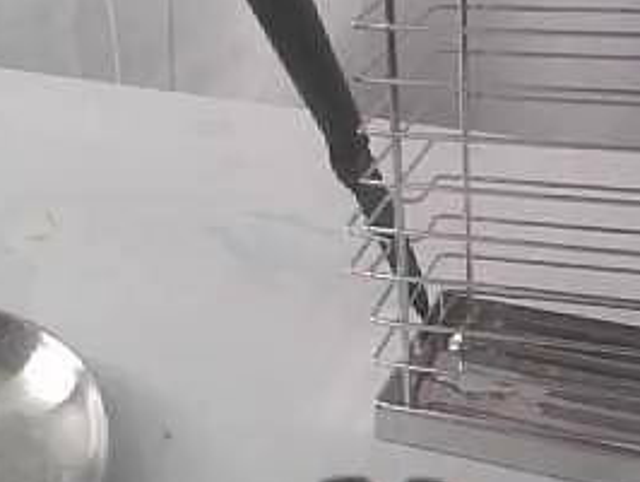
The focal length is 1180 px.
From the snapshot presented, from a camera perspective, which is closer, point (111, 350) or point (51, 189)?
point (111, 350)

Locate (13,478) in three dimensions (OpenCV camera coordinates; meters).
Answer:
(-0.110, 0.085, 0.433)

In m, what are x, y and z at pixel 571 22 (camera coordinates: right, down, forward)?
(0.169, -0.147, 0.794)

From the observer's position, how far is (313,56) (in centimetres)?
40.4

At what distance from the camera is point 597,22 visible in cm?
78.7

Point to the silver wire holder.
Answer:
[597, 160]

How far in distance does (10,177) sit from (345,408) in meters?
0.30

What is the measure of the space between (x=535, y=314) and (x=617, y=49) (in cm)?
31.4

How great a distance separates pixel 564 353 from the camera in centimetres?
51.1

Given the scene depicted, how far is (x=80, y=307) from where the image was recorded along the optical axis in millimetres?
558

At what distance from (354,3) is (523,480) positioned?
488mm

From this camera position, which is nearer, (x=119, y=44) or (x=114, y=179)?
(x=114, y=179)

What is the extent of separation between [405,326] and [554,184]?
23.9cm

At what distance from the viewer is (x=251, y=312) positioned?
1.829 feet

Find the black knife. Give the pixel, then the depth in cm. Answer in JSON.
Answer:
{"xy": [311, 51], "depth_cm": 40.2}

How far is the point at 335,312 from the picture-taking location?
22.02 inches

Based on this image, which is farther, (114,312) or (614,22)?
(614,22)

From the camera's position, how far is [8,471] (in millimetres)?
437

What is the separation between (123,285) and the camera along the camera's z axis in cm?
57.9
